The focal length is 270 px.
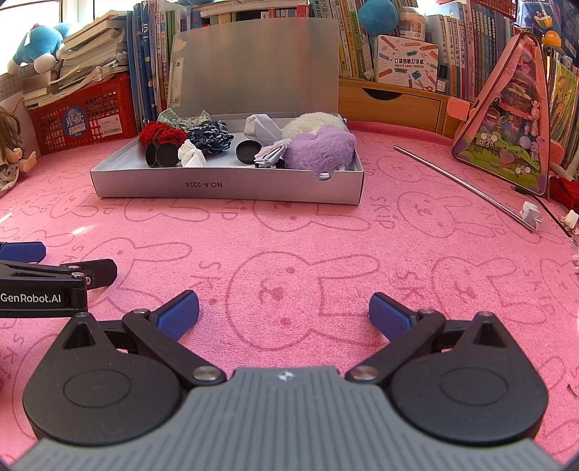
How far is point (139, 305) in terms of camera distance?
15.3 centimetres

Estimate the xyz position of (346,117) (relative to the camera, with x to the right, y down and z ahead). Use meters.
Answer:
(0.110, -0.204, 0.452)

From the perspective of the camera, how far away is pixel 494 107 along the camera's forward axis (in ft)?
0.929

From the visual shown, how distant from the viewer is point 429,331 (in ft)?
0.239

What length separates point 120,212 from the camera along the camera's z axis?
241 millimetres

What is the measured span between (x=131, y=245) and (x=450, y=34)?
0.596 m

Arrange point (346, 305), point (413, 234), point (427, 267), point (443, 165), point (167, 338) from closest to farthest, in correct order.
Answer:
1. point (167, 338)
2. point (346, 305)
3. point (427, 267)
4. point (413, 234)
5. point (443, 165)

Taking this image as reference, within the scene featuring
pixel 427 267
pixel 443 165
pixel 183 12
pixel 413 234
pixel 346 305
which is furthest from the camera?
pixel 183 12

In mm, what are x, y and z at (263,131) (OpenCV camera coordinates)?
(-29, -124, 325)

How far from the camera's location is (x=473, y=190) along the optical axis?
0.908 feet

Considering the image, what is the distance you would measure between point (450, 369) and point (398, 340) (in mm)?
21

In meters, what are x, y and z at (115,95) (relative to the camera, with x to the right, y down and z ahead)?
(-0.354, -0.279, 0.427)

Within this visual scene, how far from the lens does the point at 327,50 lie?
0.377 metres

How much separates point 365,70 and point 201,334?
534mm

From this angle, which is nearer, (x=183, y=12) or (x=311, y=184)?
(x=311, y=184)

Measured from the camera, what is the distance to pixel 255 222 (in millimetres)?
225

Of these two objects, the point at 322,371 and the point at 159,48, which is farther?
the point at 159,48

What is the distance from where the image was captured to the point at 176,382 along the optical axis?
5.0 centimetres

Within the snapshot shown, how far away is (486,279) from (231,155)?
1.049 ft

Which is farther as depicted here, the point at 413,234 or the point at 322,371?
the point at 413,234

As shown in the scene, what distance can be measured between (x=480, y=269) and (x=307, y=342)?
0.505 feet

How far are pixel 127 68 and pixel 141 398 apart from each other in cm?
59.1

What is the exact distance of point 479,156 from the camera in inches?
13.10
